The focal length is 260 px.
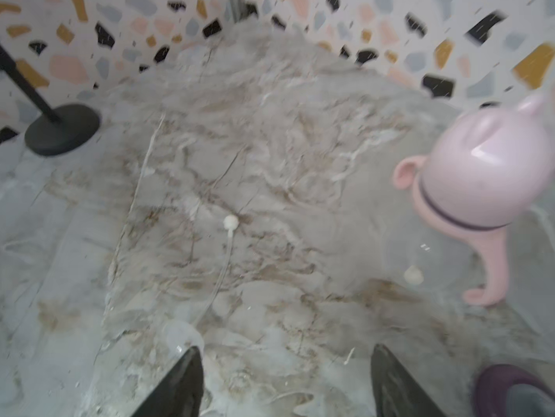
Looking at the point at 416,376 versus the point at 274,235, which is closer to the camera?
the point at 416,376

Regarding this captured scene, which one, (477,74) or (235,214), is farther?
(477,74)

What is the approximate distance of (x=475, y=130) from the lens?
15.0 cm

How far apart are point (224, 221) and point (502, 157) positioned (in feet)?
0.897

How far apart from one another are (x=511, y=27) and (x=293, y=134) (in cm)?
32.5

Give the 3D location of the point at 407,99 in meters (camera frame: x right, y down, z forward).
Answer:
(0.225, -0.175, 0.444)

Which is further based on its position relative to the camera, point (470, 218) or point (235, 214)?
point (235, 214)

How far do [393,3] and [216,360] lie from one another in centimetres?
55.3

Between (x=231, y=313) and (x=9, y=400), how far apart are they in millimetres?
221

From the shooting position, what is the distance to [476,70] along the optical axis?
0.401 meters

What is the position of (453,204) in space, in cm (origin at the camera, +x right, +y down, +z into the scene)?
(11.5, -0.2, 16.6)

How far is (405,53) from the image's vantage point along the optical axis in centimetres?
46.4

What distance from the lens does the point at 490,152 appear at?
14.4 centimetres

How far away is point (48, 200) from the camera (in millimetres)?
398

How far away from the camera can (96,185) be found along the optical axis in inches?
15.94

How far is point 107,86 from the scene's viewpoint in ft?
1.966

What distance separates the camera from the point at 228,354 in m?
0.263

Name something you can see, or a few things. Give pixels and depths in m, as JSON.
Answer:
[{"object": "purple teat collar", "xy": [523, 405], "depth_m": 0.202}]
